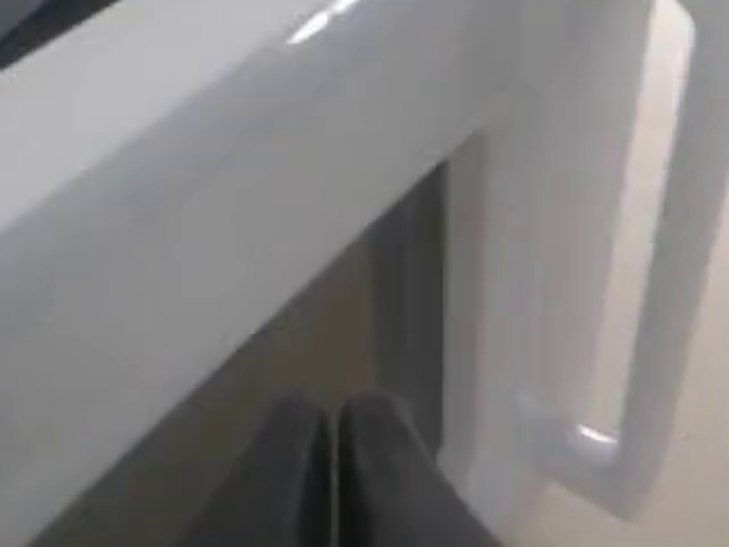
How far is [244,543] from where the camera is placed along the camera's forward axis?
0.277ft

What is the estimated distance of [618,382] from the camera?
1.399 ft

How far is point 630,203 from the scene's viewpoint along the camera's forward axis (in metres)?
0.499

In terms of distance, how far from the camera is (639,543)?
37.9 centimetres

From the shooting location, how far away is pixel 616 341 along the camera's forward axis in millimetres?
442

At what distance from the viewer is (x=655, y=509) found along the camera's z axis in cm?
38.7

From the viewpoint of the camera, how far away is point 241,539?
0.085 metres

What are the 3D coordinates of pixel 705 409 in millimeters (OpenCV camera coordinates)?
(125, 50, 416)

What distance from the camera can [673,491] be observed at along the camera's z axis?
39.2cm

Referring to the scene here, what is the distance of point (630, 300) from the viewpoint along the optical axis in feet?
1.506
